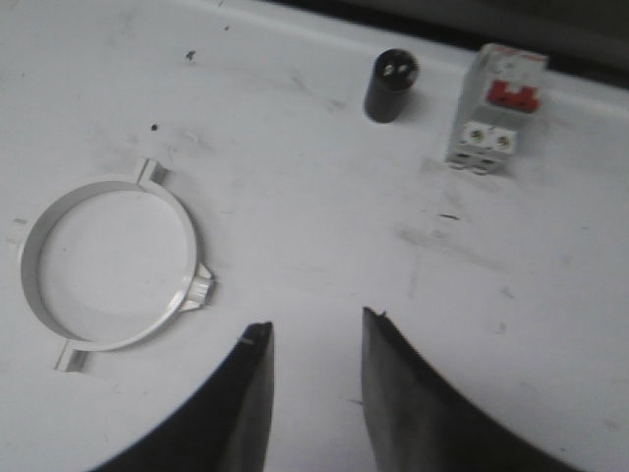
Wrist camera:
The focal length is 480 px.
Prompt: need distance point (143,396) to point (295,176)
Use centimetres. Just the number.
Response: 18.4

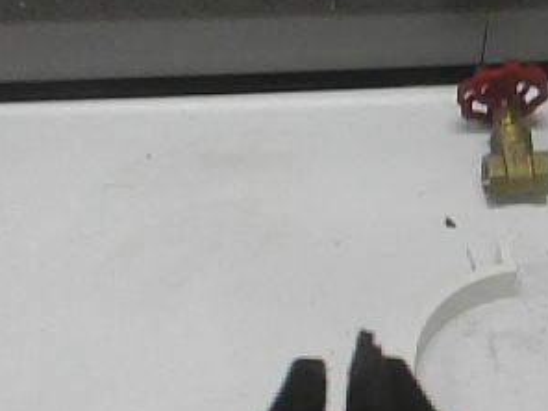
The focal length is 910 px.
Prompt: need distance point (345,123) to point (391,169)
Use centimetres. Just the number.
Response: 4.6

